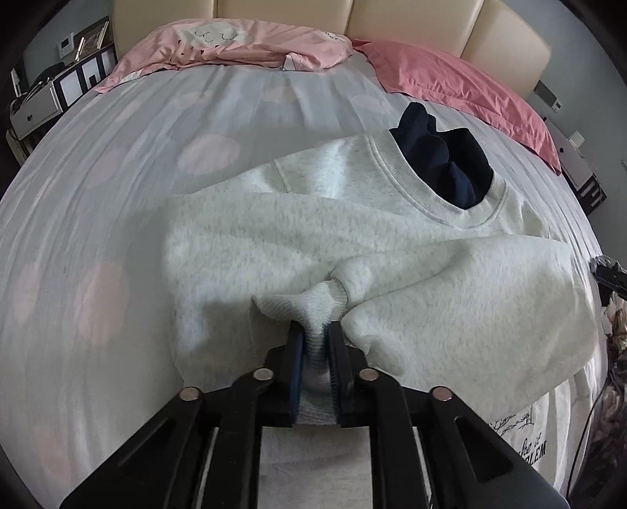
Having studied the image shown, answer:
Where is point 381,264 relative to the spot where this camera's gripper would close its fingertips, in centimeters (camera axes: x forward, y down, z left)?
(2.0, -3.4, -4.4)

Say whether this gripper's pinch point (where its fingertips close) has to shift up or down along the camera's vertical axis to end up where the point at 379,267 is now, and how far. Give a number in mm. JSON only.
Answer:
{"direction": "up", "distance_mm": 33}

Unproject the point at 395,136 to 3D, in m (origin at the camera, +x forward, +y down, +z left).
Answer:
(0.205, -0.127, -0.082)

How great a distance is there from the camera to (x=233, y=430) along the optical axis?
0.051 metres

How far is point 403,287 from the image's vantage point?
5.60 inches

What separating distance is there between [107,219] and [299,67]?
1.431 ft

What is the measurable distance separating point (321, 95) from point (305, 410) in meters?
0.406

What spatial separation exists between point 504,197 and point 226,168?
0.327 meters

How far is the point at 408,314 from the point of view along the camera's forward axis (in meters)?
0.128

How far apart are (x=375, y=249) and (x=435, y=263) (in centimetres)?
4.4

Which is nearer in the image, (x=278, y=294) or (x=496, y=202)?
(x=278, y=294)

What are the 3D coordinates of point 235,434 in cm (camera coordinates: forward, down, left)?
(5.0, 4.5, 2.1)

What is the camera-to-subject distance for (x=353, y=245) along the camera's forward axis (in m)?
0.157

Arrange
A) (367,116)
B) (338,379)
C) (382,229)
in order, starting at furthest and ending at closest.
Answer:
(367,116)
(382,229)
(338,379)

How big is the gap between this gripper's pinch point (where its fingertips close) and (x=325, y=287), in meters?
0.023

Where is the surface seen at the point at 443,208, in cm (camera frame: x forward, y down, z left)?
(21.0, -5.5, -12.9)

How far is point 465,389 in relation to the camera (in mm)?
110

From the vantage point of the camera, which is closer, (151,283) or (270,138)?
(151,283)

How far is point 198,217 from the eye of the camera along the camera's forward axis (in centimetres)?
15.1

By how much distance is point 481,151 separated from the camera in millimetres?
221

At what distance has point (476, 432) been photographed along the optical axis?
0.046 m

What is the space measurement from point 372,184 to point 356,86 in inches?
12.26

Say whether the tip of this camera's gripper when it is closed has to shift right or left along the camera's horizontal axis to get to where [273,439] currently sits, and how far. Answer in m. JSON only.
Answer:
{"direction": "left", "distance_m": 0.021}

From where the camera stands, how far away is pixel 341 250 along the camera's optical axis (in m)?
0.154

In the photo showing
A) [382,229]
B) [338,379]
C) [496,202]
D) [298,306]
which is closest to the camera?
[338,379]

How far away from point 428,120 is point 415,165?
0.203 ft

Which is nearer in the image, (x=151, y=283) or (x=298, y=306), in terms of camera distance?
(x=298, y=306)
